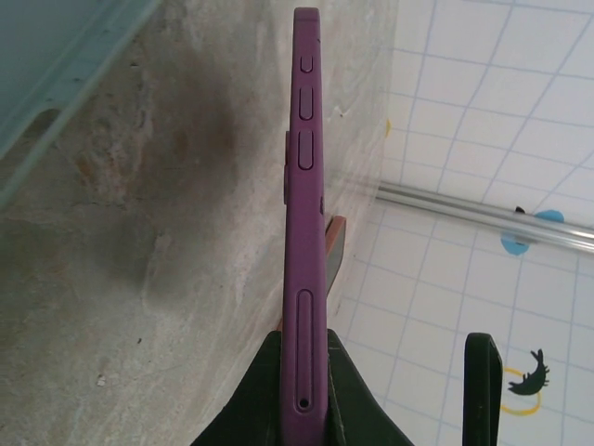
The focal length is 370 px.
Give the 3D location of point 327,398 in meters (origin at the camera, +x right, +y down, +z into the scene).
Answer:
(0.006, 0.031, 0.066)

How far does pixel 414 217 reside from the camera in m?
0.72

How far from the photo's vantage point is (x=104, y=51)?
0.08 metres

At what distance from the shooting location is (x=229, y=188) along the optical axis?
150 millimetres

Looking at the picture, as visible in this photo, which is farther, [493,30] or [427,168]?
[427,168]

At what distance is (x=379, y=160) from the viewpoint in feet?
1.93

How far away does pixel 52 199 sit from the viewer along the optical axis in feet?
0.25

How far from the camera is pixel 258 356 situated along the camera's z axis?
77 millimetres

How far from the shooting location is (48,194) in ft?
0.25

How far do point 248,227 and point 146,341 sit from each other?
0.236 ft

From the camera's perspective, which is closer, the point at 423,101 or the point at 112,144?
the point at 112,144

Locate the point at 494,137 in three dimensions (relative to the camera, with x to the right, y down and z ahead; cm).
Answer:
(29.4, -13.0, 53.5)

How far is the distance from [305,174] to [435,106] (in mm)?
511

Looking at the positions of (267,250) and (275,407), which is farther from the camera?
(267,250)

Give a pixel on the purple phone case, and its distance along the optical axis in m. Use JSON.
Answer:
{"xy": [303, 232], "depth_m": 0.077}

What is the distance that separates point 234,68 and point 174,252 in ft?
0.23

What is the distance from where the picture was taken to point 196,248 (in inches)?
5.42

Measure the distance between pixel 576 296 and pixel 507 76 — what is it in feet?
1.34
